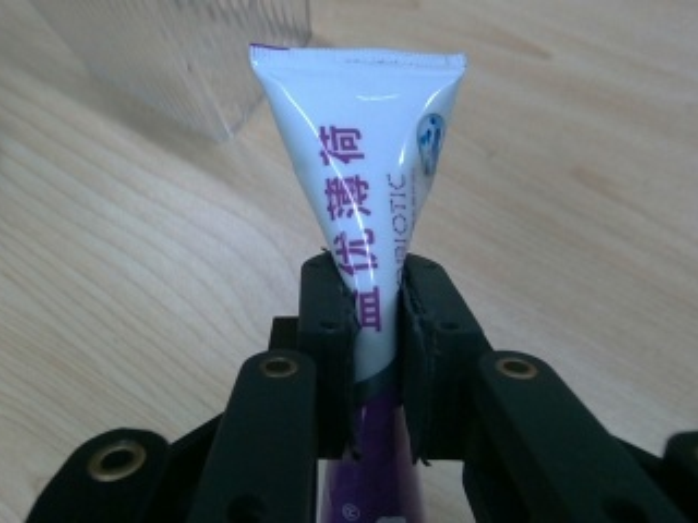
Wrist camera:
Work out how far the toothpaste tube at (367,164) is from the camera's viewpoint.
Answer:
8.2 centimeters.
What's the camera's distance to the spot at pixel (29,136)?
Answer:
23.5 centimeters.
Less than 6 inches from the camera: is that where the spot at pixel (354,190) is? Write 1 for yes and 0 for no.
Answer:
1
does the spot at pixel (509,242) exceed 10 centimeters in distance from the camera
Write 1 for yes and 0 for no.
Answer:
1
